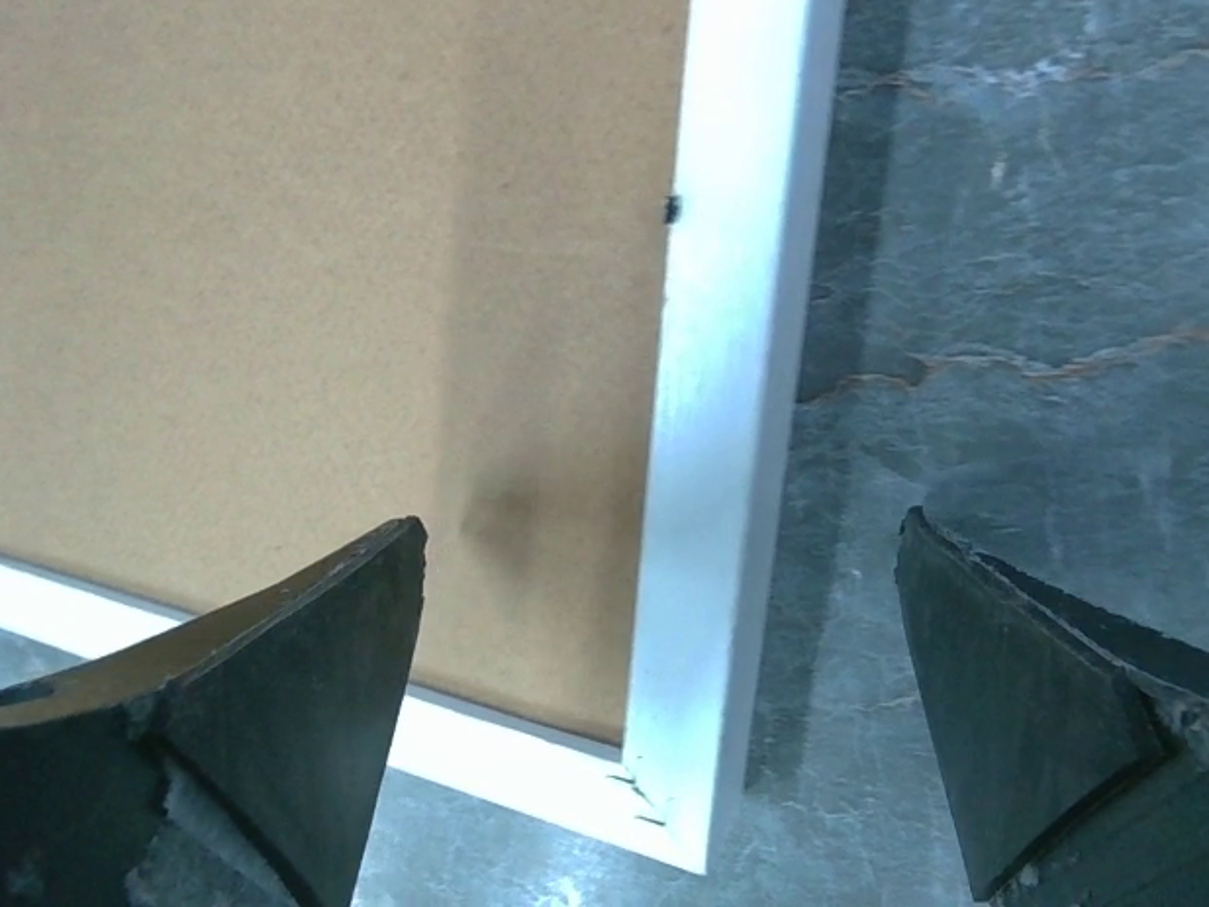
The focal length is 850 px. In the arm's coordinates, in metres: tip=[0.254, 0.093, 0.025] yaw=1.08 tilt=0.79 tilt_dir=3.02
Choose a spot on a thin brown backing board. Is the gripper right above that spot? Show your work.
Thin brown backing board: pixel (253, 232)
Going straight down, the gripper lands at: (658, 535)
Offset right in the picture ≈ -0.085 m
Offset up in the picture ≈ 0.055 m
Picture right, in the arm's axes = (cos(yaw), sin(yaw)) = (cos(1.08), sin(1.08)) = (0.471, 0.882)
Picture up, in the arm's axes = (-sin(yaw), cos(yaw)) = (-0.882, 0.471)
Move = offset right * picture right + offset up * picture up = -0.085 * (0.471, 0.882) + 0.055 * (-0.882, 0.471) = (-0.089, -0.049) m
Goal = tip + move = (0.254, 0.093) + (-0.089, -0.049) = (0.165, 0.044) m
Distance to move = sqrt((-0.089)^2 + (-0.049)^2) = 0.102 m
Lined up (within 0.02 m)? 0.102 >= 0.02, so no
